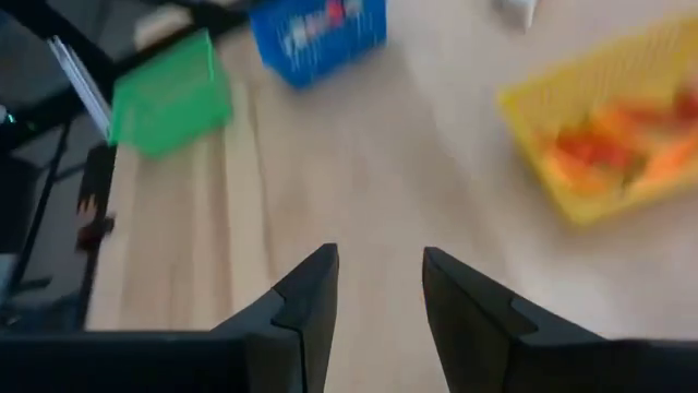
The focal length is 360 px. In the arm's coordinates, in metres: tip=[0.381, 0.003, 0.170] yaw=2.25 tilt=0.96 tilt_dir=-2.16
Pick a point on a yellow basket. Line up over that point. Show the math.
Yellow basket: pixel (640, 66)
Spot straight below the gripper: (460, 342)
Offset right in the picture ≈ 0.164 m
Offset up in the picture ≈ 0.182 m
Picture right, in the arm's axes = (cos(yaw), sin(yaw)) = (cos(2.25), sin(2.25)) = (-0.628, 0.778)
Picture up, in the arm's axes = (-sin(yaw), cos(yaw)) = (-0.778, -0.628)
Move = offset right × picture right + offset up × picture up = 0.164 × (-0.628, 0.778) + 0.182 × (-0.778, -0.628) = (-0.245, 0.013) m
Target = tip + move = (0.381, 0.003) + (-0.245, 0.013) = (0.136, 0.016) m
Length of the move = √((-0.245)² + 0.013²) = 0.245 m
Lined up before the move (within 0.02 m)? 0.245 ≥ 0.02, so no
